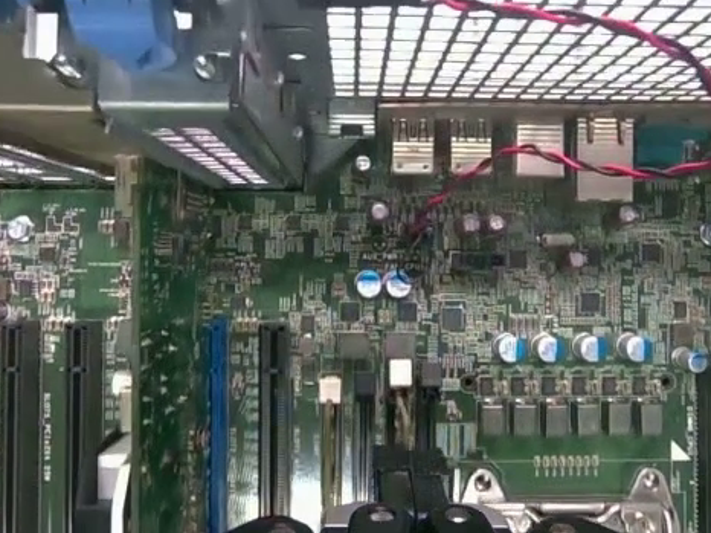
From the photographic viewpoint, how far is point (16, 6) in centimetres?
8.6

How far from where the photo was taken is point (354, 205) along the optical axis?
19.9 cm

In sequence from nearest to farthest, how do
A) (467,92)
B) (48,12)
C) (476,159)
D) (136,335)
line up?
(48,12), (136,335), (467,92), (476,159)

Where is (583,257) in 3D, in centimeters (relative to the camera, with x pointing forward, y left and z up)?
(18.7, -7.1, 0.3)

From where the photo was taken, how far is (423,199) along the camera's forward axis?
0.648 ft

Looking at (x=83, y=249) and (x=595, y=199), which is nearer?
(x=595, y=199)

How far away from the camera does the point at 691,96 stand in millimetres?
158

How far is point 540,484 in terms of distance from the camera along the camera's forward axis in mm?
200

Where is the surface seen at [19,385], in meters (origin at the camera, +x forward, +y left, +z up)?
(0.192, 0.106, -0.037)

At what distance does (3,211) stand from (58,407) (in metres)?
0.066

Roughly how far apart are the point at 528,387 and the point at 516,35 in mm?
123

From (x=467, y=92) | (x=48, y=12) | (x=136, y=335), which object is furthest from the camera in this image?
(x=467, y=92)

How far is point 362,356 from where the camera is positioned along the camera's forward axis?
0.637ft

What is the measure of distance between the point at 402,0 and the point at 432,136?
0.367ft

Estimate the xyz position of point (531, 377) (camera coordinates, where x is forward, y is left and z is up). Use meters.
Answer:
(0.199, -0.058, -0.037)

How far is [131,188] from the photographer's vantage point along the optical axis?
13.1cm

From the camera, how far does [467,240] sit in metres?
0.198

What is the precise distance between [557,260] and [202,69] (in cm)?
14.5

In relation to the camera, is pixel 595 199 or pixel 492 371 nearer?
pixel 595 199

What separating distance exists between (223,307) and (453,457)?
90mm

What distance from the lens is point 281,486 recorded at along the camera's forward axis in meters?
0.199

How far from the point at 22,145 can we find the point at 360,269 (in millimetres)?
110

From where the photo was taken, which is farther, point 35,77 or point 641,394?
point 641,394
